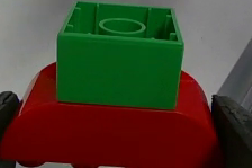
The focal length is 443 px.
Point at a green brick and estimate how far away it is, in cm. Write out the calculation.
Pixel: (119, 55)
Endpoints: (56, 50), (181, 60)
Apparent size = √((181 - 56)² + (60 - 50)²) = 125 px
Real size ≈ 3.1 cm
Distance = focal length · real size / apparent size = 443 · 3.1 / 125 = 11.0 cm
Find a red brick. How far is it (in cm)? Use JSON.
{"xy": [117, 140], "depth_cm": 11.6}
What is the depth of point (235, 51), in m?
0.416
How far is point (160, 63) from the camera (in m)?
0.110
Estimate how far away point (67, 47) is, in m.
0.109
